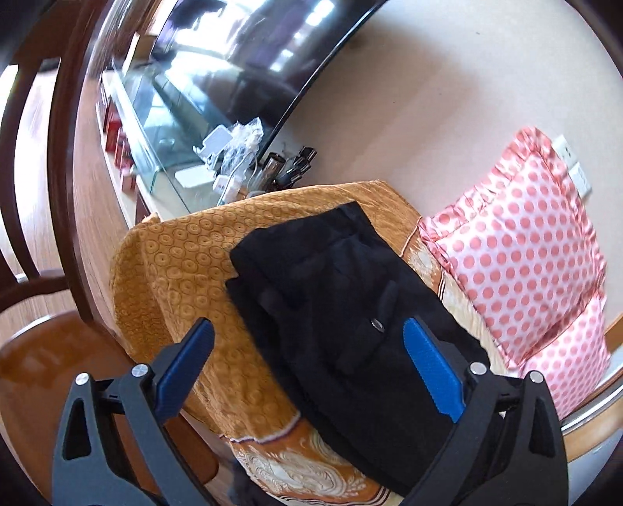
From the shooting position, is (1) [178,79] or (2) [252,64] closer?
(2) [252,64]

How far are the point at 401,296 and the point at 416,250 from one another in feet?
0.685

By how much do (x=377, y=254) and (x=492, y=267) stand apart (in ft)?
1.168

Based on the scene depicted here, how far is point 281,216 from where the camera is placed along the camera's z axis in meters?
0.226

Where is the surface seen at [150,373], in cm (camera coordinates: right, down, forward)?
(-5.5, 4.1, 6.1)

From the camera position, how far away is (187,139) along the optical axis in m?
0.662

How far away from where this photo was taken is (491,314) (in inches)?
16.42

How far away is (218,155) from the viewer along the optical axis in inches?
20.97

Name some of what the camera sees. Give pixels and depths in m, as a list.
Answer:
- gold patterned bedcover (175,265): 0.135 m

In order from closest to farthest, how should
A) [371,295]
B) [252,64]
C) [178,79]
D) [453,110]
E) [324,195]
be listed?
1. [371,295]
2. [324,195]
3. [453,110]
4. [252,64]
5. [178,79]

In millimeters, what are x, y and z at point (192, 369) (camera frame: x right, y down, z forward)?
(-48, 47, 81)

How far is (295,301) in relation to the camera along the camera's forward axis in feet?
0.501

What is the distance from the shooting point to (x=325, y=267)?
0.182 meters

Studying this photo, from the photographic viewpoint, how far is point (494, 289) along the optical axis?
40.7cm

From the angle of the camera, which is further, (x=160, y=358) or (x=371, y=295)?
(x=371, y=295)

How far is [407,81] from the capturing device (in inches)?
18.76

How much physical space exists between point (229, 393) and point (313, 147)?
70.5 centimetres

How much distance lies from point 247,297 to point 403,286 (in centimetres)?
16.1
